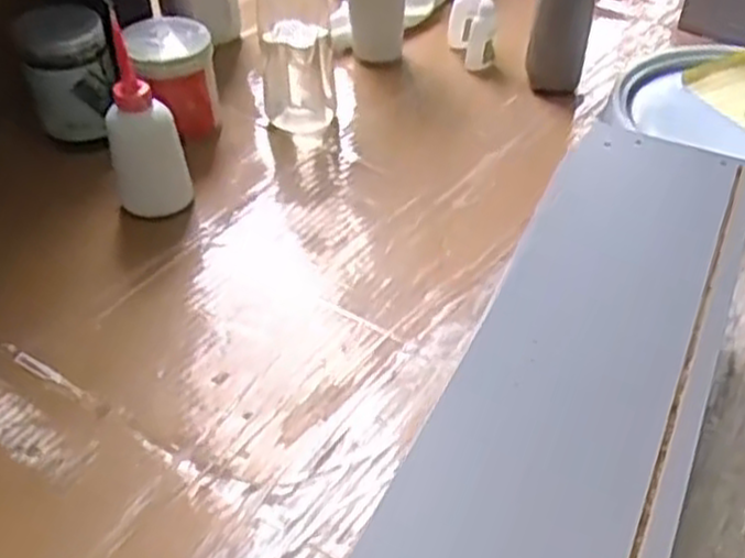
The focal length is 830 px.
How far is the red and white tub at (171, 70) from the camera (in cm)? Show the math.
Endpoints: (161, 15), (202, 138)
True size ~ 12.8 cm
Apparent size = sqrt((202 - 161)**2 + (138 - 15)**2) = 130 px
Distance from the camera = focal length * true size / apparent size = 830 * 12.8 / 130 = 81.7 cm
